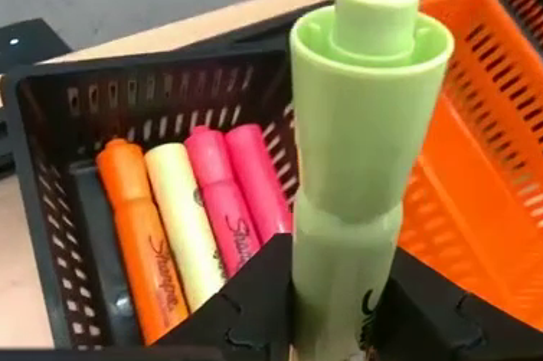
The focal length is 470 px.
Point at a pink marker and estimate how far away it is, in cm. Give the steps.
Position in the image: (222, 199)
Edges: (203, 205), (240, 193)
Span in pixels = sqrt((240 - 203)**2 + (205 - 193)**2) = 39 px
Actual span ~ 1.6 cm
Distance from the camera = focal length * actual span / span in pixels = 470 * 1.6 / 39 = 19.3 cm
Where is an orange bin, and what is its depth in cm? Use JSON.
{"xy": [526, 215], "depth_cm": 26.8}
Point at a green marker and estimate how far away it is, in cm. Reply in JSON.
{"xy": [369, 48], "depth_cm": 4.8}
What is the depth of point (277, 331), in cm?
6.6
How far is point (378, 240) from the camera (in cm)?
6.2
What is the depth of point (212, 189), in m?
0.196
